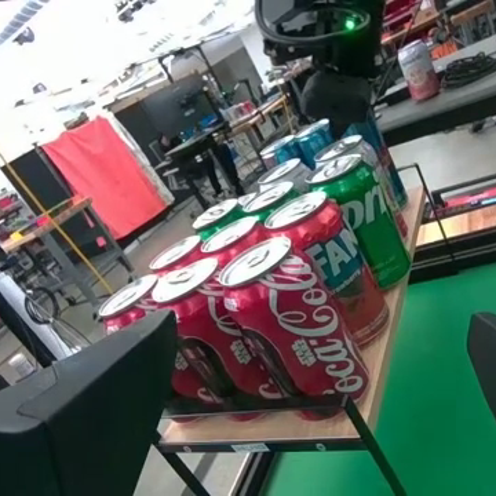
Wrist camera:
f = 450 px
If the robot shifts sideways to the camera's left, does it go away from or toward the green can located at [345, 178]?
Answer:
Away from.
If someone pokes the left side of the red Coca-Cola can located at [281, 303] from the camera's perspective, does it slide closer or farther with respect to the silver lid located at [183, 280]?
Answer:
Farther.
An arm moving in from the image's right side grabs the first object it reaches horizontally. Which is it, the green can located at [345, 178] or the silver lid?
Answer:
The green can.
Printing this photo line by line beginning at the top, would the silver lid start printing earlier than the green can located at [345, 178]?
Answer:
No.
